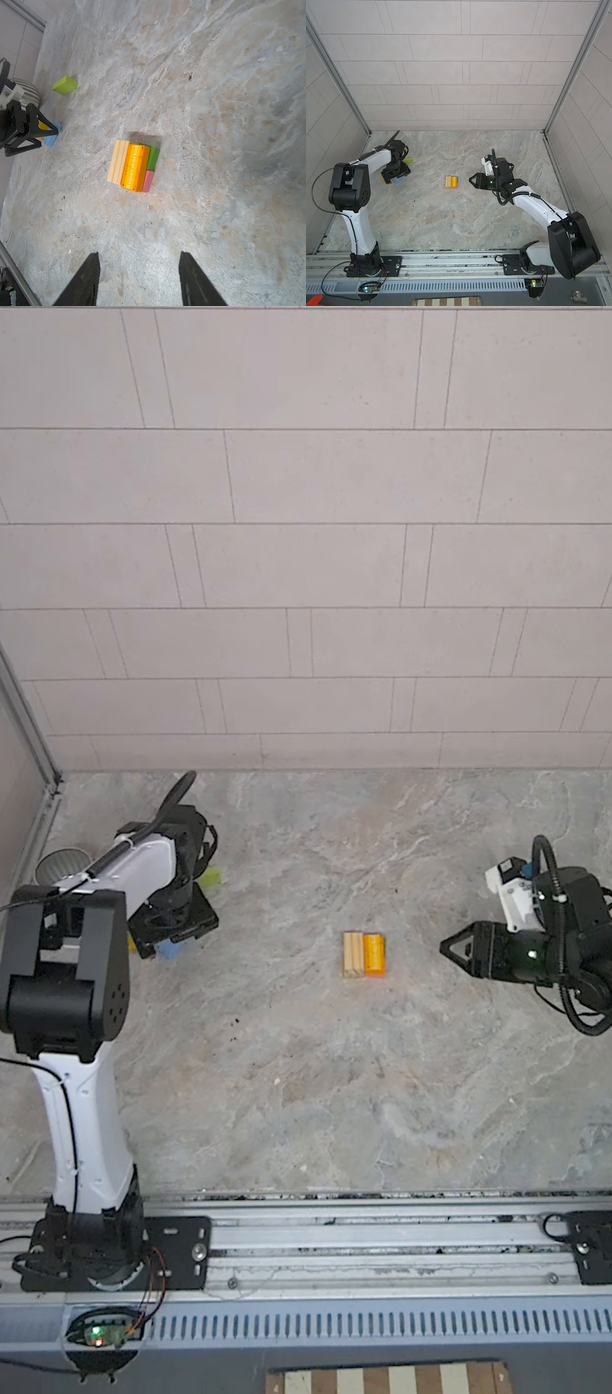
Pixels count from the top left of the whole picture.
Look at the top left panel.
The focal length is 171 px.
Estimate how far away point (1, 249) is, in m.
0.54
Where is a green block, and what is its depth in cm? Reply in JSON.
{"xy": [152, 157], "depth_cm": 23.5}
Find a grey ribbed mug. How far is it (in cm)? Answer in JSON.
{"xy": [29, 92], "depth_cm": 48.8}
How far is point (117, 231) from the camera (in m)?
0.27
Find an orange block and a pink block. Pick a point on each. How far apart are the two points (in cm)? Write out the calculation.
Orange block: at (135, 167), depth ≈ 22.8 cm
Pink block: at (148, 179), depth ≈ 23.8 cm
Gap in the image plane ≈ 2.5 cm
Depth gap = 23.8 - 22.8 = 1.0 cm
Total distance = √(gap in the image plane² + depth gap²) = √(2.5² + 1.0²) = 2.7 cm
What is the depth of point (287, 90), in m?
0.17
